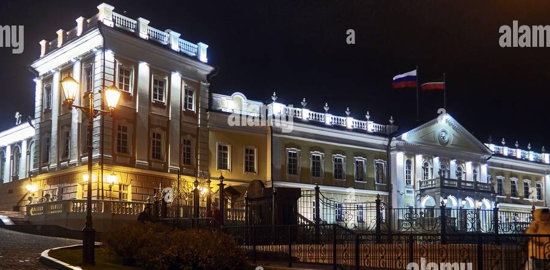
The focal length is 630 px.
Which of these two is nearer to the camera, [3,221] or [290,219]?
[290,219]

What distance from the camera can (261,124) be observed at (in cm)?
4473

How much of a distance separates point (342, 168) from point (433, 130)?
10044mm

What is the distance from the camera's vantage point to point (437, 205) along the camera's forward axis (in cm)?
5202

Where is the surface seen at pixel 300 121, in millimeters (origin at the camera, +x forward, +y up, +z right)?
(46767, 1012, 1912)

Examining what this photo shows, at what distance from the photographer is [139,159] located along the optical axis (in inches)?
1440

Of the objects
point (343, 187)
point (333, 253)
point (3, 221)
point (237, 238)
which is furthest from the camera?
point (343, 187)

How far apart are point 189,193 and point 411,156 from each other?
3220 centimetres

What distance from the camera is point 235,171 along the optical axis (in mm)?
42820

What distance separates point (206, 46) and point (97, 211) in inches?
599

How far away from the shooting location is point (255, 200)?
815 inches

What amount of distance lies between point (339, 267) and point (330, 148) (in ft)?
113

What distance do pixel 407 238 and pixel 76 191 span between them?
22688 millimetres

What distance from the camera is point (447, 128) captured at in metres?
55.9

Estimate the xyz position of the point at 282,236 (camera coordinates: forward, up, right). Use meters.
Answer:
(18.76, -3.02, 0.23)

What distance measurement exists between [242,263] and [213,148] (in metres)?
26.0

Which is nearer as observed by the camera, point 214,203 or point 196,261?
point 196,261

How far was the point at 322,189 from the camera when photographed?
158 ft

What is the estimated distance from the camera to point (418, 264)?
16179mm

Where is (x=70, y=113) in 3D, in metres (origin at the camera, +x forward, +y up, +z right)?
(37.53, 1.30, -12.28)

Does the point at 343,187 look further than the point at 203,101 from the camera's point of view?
Yes

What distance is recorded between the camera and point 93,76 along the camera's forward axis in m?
35.5

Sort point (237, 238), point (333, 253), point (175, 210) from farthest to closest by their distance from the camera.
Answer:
point (175, 210)
point (237, 238)
point (333, 253)
